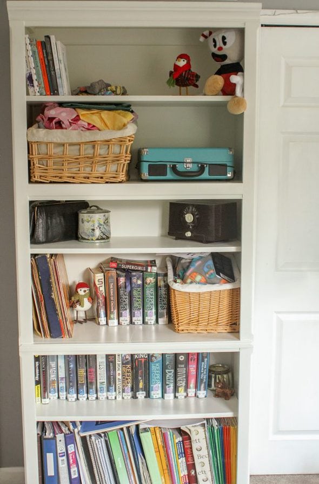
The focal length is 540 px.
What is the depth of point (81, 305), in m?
2.21
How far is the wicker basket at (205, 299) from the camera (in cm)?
211.3
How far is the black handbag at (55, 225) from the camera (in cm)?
204.7
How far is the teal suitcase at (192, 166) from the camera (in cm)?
201.2
